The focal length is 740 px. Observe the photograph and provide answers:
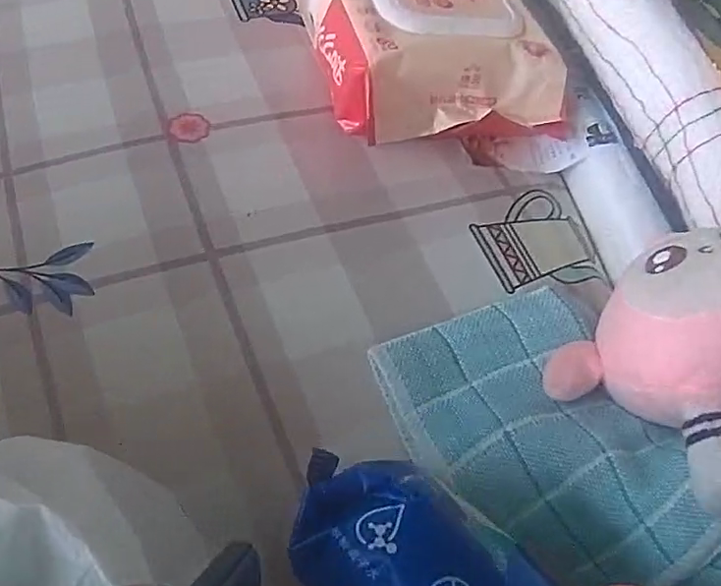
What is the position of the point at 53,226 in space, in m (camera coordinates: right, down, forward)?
(-0.129, -0.031, 0.291)

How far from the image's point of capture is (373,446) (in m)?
0.268

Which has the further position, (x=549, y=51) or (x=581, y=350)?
(x=549, y=51)

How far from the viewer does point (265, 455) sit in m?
0.258

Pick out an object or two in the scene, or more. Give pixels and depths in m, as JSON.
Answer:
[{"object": "teal towel", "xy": [526, 444], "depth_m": 0.252}, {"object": "checked bed sheet", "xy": [83, 130], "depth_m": 0.322}, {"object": "red wipes pack", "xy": [427, 22], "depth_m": 0.325}, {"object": "rolled white blanket", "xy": [584, 2], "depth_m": 0.345}]

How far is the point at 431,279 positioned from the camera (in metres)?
0.315

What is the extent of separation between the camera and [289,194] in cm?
32.4

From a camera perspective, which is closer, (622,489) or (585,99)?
(622,489)

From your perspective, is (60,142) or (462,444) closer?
(462,444)

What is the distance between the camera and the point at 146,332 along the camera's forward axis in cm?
27.5

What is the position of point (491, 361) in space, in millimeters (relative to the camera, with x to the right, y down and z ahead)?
(51, 26, 282)

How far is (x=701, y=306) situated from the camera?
0.748ft

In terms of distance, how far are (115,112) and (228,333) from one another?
13.3cm

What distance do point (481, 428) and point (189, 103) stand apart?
0.208 m

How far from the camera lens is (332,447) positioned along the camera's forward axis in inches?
10.41

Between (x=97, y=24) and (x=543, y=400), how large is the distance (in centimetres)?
29.9

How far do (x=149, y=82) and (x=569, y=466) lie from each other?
26.4 centimetres

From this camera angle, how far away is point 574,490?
0.776 ft
